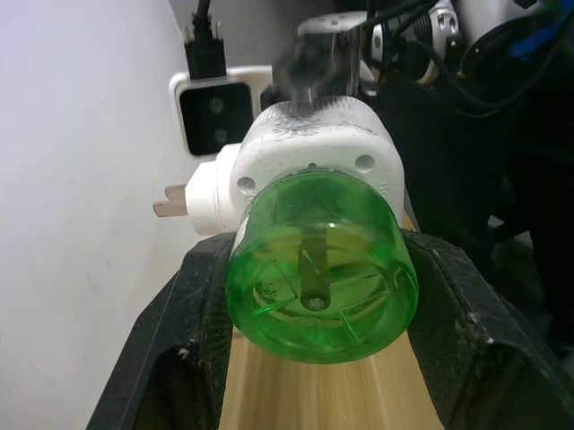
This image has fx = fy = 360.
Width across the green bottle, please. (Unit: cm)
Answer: Approx. 3.7 cm.
